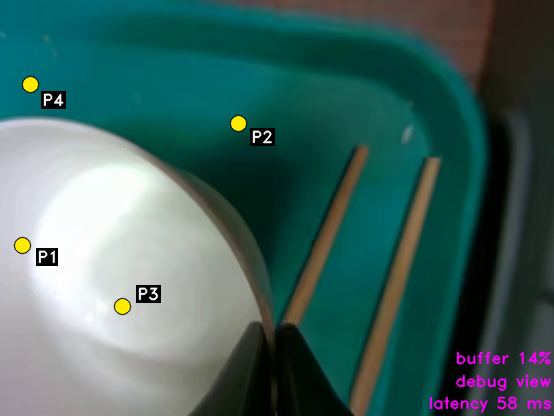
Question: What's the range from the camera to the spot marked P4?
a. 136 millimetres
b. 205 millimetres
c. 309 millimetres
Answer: a

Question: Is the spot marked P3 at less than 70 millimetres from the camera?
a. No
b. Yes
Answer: a

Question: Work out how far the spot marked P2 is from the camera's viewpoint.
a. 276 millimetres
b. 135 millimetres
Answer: b

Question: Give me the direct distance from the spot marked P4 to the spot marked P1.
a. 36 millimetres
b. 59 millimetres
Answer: b

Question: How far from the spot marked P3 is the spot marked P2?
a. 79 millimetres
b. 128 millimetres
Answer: a

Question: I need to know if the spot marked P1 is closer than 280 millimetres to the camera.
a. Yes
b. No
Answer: a

